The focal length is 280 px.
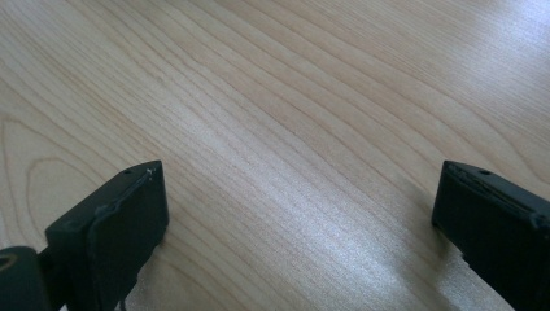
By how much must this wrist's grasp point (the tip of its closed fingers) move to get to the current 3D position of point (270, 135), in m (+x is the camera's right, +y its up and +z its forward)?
(-0.010, 0.014, 0.001)

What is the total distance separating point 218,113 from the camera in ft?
0.389

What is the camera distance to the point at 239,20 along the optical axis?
14.5cm

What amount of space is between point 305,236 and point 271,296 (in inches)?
0.85

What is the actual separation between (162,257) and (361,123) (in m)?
0.089

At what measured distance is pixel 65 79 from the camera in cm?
12.8

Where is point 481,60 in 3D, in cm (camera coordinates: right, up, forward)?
(9.7, 4.5, 13.1)

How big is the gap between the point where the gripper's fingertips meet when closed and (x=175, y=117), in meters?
0.055

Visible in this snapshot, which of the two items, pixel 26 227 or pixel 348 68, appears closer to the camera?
pixel 26 227

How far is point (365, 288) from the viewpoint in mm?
88

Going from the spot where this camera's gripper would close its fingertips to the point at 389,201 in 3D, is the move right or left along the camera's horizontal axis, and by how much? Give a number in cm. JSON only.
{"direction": "right", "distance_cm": 3.2}

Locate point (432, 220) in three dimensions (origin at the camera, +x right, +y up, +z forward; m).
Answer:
(0.054, -0.023, 0.096)

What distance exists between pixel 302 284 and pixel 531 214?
6.1 centimetres

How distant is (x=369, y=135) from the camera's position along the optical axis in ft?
0.371

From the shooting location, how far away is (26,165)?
108 mm

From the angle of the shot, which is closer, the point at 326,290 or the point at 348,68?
the point at 326,290

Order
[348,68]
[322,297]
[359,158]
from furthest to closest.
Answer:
[348,68]
[359,158]
[322,297]

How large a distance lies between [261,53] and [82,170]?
9.0 centimetres

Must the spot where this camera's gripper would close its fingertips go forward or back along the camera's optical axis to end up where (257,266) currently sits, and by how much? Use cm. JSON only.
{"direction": "back", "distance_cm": 2.1}

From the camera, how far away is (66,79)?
12.8cm

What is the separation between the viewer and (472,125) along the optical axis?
11.5cm

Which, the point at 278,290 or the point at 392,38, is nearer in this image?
the point at 278,290

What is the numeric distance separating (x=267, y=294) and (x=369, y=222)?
4.2 cm

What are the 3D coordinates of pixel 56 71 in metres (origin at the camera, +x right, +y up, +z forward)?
(-0.101, 0.039, 0.130)

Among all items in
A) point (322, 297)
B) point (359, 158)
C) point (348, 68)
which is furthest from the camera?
point (348, 68)

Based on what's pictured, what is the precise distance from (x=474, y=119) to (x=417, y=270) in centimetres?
6.9

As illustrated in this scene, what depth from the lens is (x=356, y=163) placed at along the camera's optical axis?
0.108 meters
